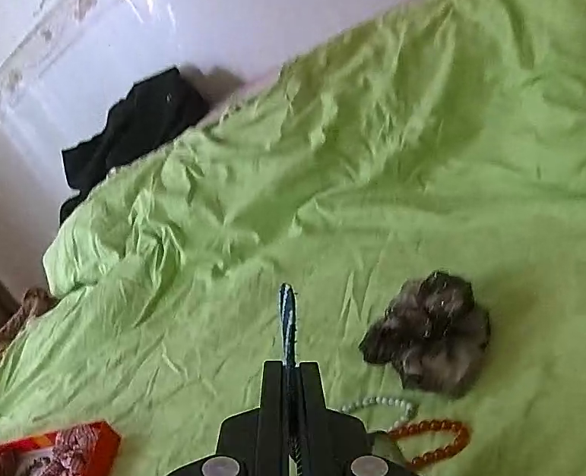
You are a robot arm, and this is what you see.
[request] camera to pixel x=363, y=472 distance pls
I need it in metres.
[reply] 0.076
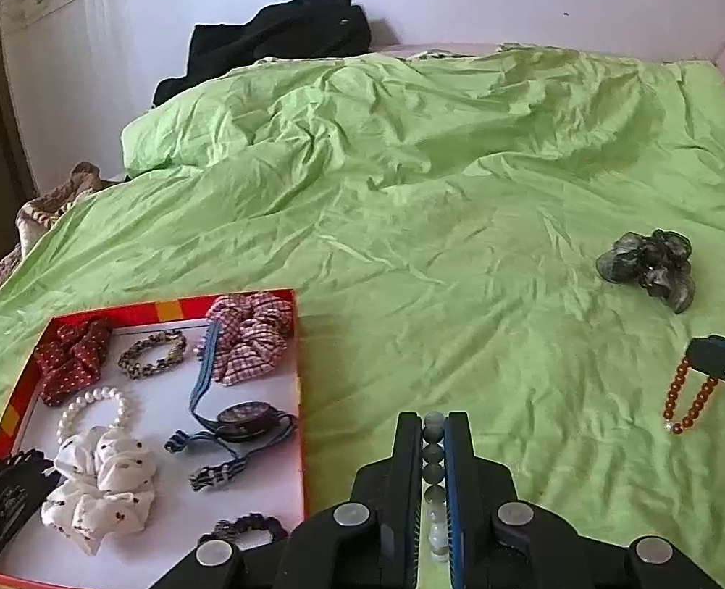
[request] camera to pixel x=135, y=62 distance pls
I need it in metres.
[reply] 0.861
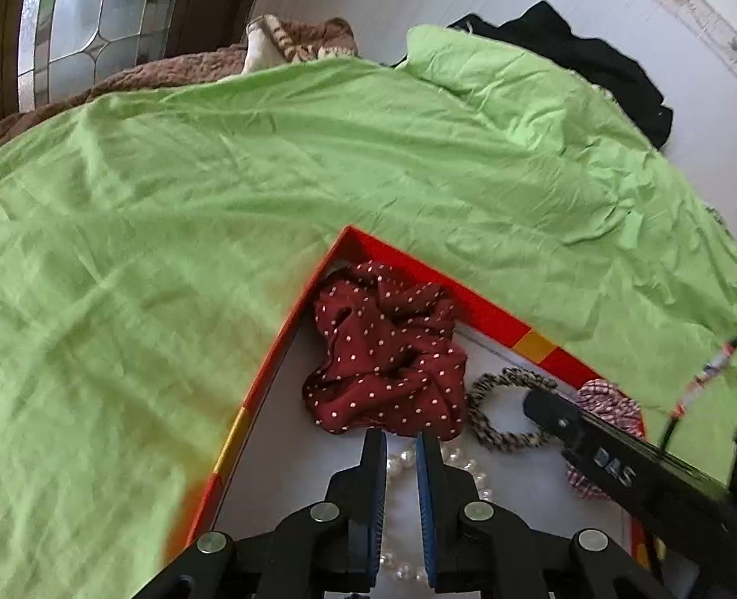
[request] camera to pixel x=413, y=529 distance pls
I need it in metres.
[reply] 0.135
